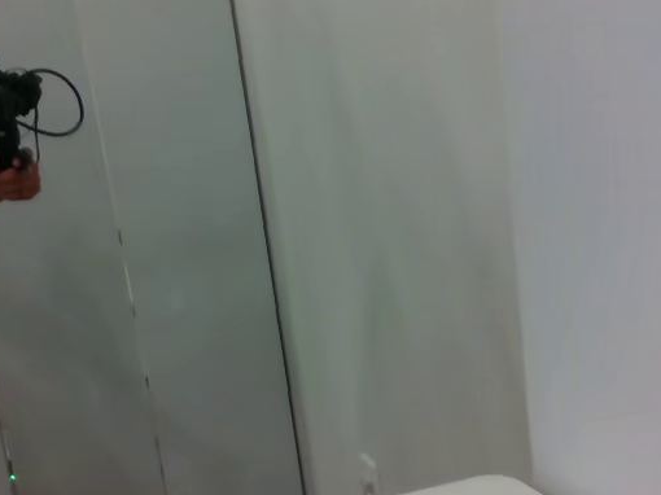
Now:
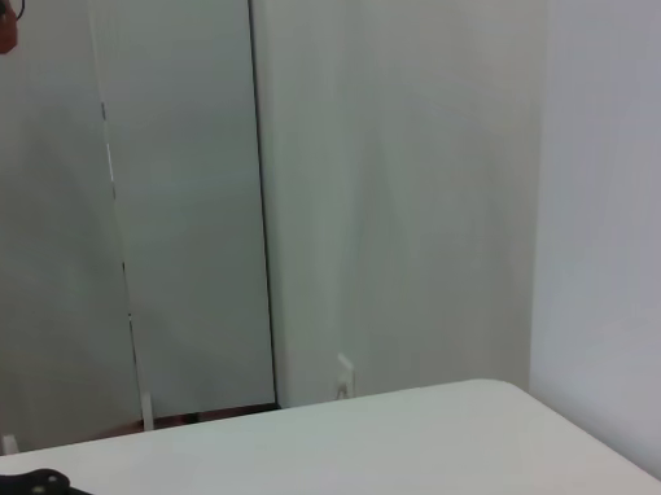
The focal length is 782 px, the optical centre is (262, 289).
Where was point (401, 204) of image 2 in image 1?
[402, 305]
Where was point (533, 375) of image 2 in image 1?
[535, 468]
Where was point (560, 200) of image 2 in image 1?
[538, 301]
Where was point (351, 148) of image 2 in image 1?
[352, 255]
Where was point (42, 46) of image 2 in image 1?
[59, 182]
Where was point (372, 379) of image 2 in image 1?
[395, 477]
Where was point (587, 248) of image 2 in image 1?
[568, 345]
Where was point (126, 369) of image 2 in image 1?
[154, 483]
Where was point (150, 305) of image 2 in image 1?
[174, 416]
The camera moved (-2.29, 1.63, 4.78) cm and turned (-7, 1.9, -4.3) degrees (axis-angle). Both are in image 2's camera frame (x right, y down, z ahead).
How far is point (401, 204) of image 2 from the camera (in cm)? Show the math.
Same point in image 1: (402, 305)
Lens distortion: small
Without the rotation = (402, 305) rotated by (7, -1.9, 4.3) degrees = (378, 219)
Parallax in x = 378 − 401 = -23 px
Pixels from centre = 378 − 262 = 116 px
Depth = (focal length × move right − pixels from centre × move ahead) ÷ parallax = (782 × (-2.29) − 116 × 4.78) ÷ (-23) = (-1790.78 − 554.48) ÷ (-23) = -2345.26 ÷ (-23) = 102.0 cm
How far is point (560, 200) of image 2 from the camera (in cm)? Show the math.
Same point in image 1: (538, 301)
Lens distortion: small
Without the rotation = (538, 301) rotated by (7, -1.9, 4.3) degrees = (512, 225)
Parallax in x = 512 − 560 = -48 px
Pixels from centre = 512 − 262 = 250 px
Depth = (focal length × move right − pixels from centre × move ahead) ÷ parallax = (782 × (-2.29) − 250 × 4.78) ÷ (-48) = (-1790.78 − 1195) ÷ (-48) = -2985.78 ÷ (-48) = 62.2 cm
